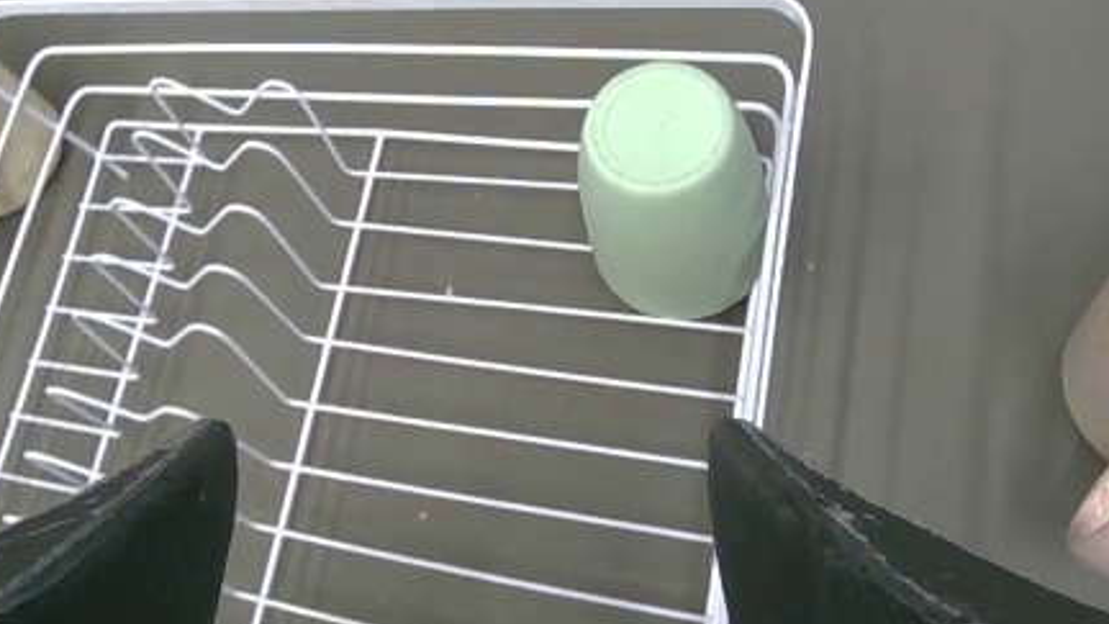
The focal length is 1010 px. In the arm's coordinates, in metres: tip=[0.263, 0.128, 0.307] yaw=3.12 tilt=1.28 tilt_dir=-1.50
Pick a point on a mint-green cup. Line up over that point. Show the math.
Mint-green cup: pixel (676, 199)
Spot straight below the gripper: (699, 616)
Offset right in the image ~ 0.016 m (measured parallel to the ground, though from here the point appears left of the landing spot)
Offset up in the image ~ 0.125 m
Image right, in the arm's axes = (cos(yaw), sin(yaw)) = (cos(3.12), sin(3.12)) = (-1.000, 0.022)
Image up, in the arm's axes = (-sin(yaw), cos(yaw)) = (-0.022, -1.000)
Move = offset right * image right + offset up * image up = 0.016 * (-1.000, 0.022) + 0.125 * (-0.022, -1.000) = (-0.019, -0.125) m
Goal = tip + move = (0.263, 0.128) + (-0.019, -0.125) = (0.244, 0.003) m
Distance to move = sqrt((-0.019)**2 + (-0.125)**2) = 0.126 m
Lined up before the move (within 0.02 m)? 0.126 >= 0.02, so no
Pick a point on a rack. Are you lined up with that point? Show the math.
Rack: pixel (309, 242)
Spot straight below the gripper: (699, 616)
Offset right in the image ~ -0.182 m
Offset up in the image ~ 0.189 m
Image right, in the arm's axes = (cos(yaw), sin(yaw)) = (cos(3.12), sin(3.12)) = (-1.000, 0.022)
Image up, in the arm's axes = (-sin(yaw), cos(yaw)) = (-0.022, -1.000)
Move = offset right * image right + offset up * image up = -0.182 * (-1.000, 0.022) + 0.189 * (-0.022, -1.000) = (0.178, -0.193) m
Goal = tip + move = (0.263, 0.128) + (0.178, -0.193) = (0.441, -0.065) m
Distance to move = sqrt(0.178**2 + (-0.193)**2) = 0.263 m
Lined up (within 0.02 m)? 0.263 >= 0.02, so no
